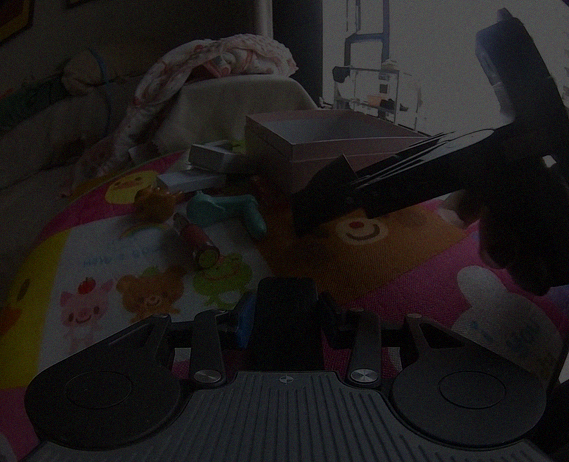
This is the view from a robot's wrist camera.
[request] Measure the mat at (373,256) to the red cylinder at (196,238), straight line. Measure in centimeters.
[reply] 14.3
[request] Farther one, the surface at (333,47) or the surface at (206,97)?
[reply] surface at (333,47)
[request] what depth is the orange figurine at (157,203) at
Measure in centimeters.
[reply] 24.6
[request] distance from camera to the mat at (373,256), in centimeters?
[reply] 20.9
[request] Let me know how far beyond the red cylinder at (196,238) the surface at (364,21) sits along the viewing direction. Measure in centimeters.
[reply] 182.2
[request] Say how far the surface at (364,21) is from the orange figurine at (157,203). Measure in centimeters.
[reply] 298.1
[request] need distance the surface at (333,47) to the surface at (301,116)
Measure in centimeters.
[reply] 337.0
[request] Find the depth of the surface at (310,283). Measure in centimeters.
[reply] 14.7
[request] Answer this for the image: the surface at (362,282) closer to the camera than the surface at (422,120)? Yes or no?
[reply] Yes
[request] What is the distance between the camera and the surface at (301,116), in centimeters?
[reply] 41.4
